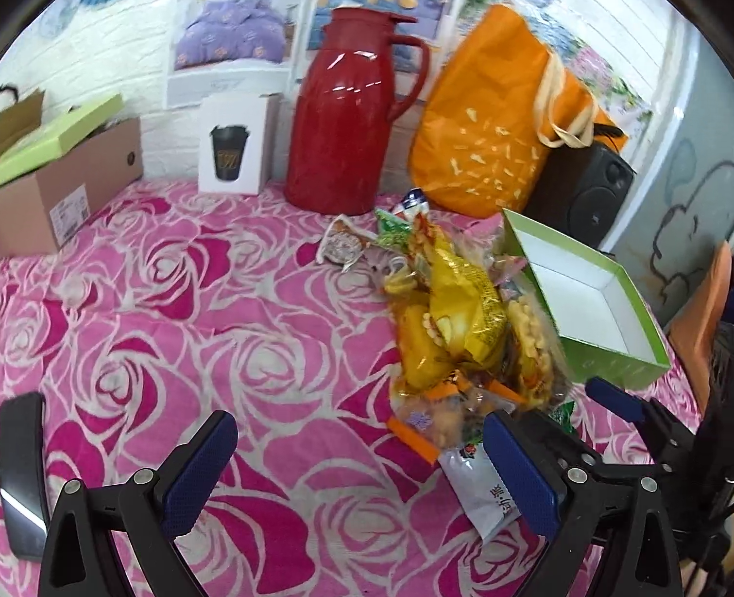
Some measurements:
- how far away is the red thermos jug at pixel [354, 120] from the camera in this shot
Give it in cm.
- 32 centimeters or so.
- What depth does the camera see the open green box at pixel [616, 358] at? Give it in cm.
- Its depth is about 23 centimeters.
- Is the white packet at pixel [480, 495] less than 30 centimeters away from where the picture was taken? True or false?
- True
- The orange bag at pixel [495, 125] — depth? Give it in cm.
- Roughly 36 centimeters from the viewpoint.
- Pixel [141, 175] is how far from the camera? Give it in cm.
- 40 centimeters.
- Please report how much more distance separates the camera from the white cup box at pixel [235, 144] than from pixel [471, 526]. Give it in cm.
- Around 19 centimeters deeper.
